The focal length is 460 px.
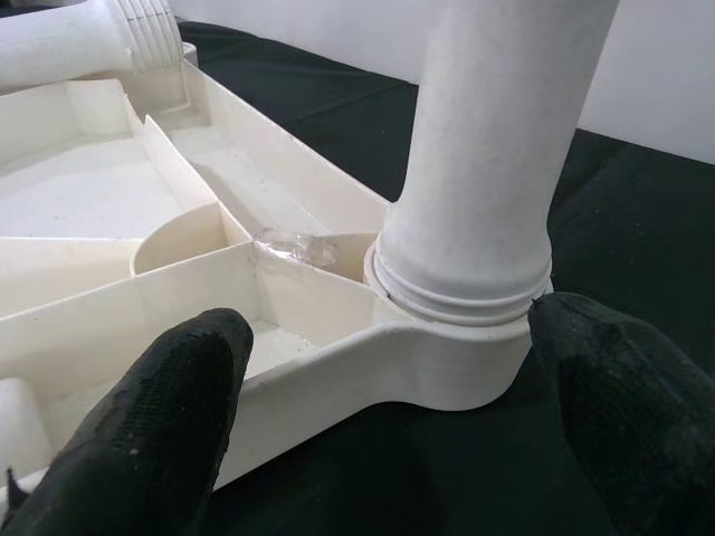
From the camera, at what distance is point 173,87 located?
33.0cm

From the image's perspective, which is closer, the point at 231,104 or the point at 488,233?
the point at 488,233

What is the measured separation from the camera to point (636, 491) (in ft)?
0.21

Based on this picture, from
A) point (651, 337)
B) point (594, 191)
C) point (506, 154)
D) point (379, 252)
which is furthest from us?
point (594, 191)

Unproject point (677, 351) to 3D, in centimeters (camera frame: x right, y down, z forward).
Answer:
(4.8, 1.2, 6.9)

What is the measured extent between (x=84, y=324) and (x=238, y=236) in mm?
54

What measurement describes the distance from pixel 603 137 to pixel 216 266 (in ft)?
1.04

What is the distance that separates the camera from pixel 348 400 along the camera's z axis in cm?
12.9

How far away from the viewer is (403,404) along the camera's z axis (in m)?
0.15

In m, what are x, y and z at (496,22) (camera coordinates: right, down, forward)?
(0.025, -0.047, 0.086)

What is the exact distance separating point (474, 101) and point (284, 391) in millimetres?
77

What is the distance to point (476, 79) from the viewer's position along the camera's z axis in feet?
0.31

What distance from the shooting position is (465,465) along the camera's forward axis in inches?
5.25

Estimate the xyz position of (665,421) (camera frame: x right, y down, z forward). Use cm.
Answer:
(4.1, 2.0, 6.2)

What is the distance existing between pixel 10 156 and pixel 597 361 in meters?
0.32

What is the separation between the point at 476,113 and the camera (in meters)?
0.10

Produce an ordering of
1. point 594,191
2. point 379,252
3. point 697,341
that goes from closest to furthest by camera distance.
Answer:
point 379,252 < point 697,341 < point 594,191

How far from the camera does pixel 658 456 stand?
0.203ft

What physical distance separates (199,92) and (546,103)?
11.49 inches

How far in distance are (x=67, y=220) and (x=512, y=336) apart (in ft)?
0.73

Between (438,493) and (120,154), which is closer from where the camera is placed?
(438,493)

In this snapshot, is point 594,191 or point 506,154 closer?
point 506,154

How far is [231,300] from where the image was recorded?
158 mm
